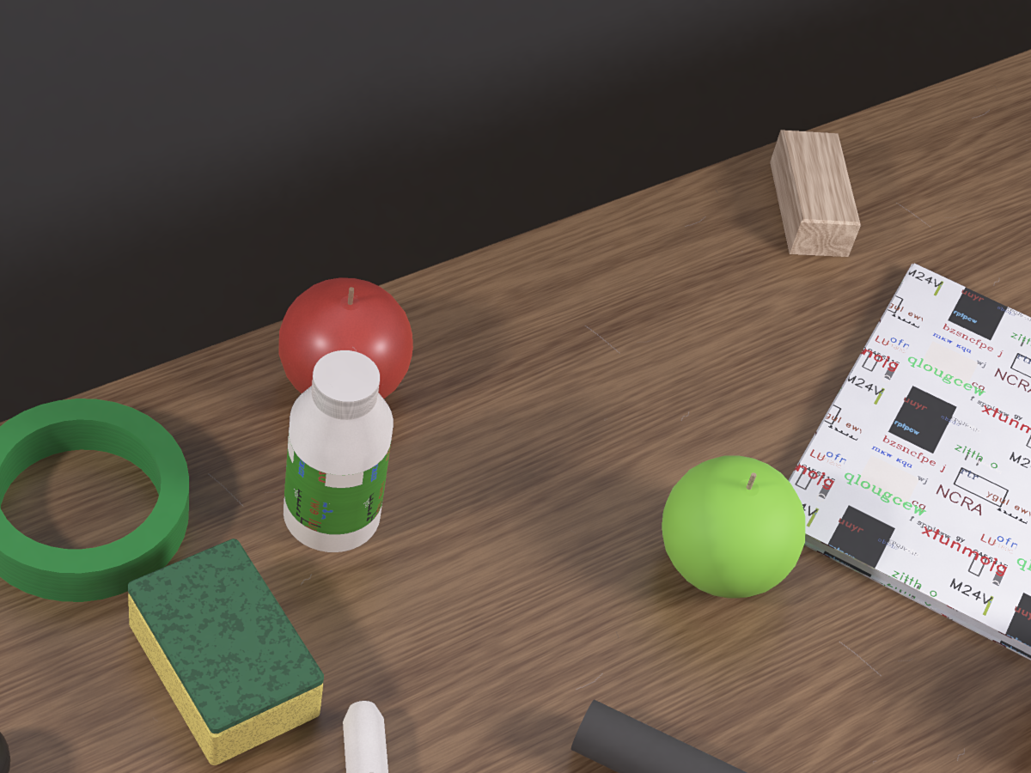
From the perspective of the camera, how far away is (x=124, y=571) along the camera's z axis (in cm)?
86.9

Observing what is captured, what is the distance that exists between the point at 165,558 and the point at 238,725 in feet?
0.36

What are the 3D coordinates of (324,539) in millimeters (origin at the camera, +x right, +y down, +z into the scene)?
(-92, 74, 905)

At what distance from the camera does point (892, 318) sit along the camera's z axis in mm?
1053

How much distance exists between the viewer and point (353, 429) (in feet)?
2.80

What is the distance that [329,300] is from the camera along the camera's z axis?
3.065 feet

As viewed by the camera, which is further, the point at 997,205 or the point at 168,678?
the point at 997,205

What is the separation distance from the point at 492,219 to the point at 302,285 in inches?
6.88

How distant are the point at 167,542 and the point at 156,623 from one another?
5.8cm

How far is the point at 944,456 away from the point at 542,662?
255 millimetres

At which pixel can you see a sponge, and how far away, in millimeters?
(224, 650), 830 millimeters

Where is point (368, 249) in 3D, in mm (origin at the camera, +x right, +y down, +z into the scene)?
(-115, -107, 1472)

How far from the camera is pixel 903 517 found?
3.161 feet

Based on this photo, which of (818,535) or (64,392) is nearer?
(818,535)

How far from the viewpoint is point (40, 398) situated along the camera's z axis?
1.38 meters

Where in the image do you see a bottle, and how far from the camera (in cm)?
(338, 454), 85.6 cm

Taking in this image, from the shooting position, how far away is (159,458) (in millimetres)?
905

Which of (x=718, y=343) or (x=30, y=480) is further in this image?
(x=718, y=343)

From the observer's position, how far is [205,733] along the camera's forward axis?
81.8 cm
